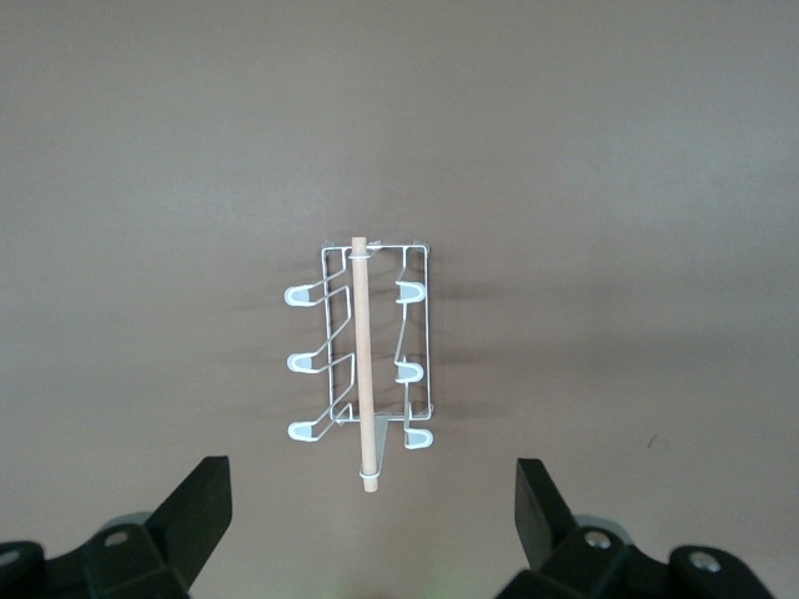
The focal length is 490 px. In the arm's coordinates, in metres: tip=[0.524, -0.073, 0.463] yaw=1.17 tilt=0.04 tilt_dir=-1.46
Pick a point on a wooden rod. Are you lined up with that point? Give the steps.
Wooden rod: at (358, 242)
Where the gripper would land: (408, 314)
Gap right in the picture ≈ -0.039 m
Gap up in the picture ≈ 0.089 m
Picture right, in the arm's axes = (cos(yaw), sin(yaw)) = (cos(1.17), sin(1.17)) = (0.390, 0.921)
Picture up, in the arm's axes = (-sin(yaw), cos(yaw)) = (-0.921, 0.390)
Move = gap right · picture right + gap up · picture up = -0.039 · (0.390, 0.921) + 0.089 · (-0.921, 0.390) = (-0.097, -0.001) m
Goal = tip + move = (0.524, -0.073) + (-0.097, -0.001) = (0.427, -0.074) m
Length of the move = √((-0.097)² + (-0.001)²) = 0.097 m
Lined up (within 0.02 m)? 0.097 ≥ 0.02, so no
